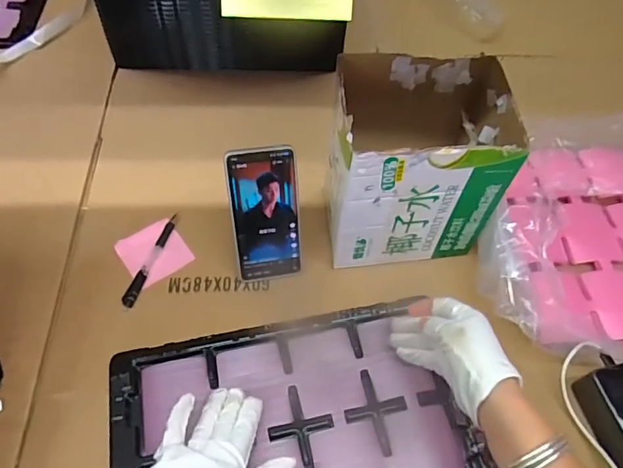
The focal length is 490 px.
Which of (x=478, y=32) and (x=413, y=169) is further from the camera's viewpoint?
(x=478, y=32)

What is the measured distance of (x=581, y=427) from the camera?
51.9 centimetres

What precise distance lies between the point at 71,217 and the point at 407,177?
43.8 centimetres

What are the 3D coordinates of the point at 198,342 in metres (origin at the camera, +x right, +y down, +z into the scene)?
(-0.128, 0.122, 0.547)

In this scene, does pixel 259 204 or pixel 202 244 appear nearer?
pixel 259 204

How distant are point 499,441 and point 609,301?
32.1 cm

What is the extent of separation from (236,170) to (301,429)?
0.923 ft

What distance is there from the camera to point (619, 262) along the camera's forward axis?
0.64 metres

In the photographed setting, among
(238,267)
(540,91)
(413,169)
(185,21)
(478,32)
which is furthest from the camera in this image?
(540,91)

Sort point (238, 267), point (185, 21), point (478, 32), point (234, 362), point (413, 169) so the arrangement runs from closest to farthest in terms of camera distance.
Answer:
point (413, 169)
point (234, 362)
point (238, 267)
point (185, 21)
point (478, 32)

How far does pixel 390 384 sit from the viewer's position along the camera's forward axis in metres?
0.53

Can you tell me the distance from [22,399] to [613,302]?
70.4cm

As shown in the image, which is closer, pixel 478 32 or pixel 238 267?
pixel 238 267

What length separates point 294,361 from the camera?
549mm

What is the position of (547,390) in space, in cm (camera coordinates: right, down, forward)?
(26.2, 17.4, 54.0)

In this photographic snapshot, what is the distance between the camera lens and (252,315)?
22.63 inches

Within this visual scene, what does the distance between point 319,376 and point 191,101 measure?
1.609 ft

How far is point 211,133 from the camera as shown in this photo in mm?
771

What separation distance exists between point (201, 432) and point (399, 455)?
0.20 metres

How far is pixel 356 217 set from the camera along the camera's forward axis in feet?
1.74

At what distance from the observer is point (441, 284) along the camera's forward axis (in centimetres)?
59.8

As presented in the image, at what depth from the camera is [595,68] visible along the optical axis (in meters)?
0.98

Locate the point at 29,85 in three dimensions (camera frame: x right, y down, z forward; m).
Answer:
(-0.443, -0.233, 0.762)
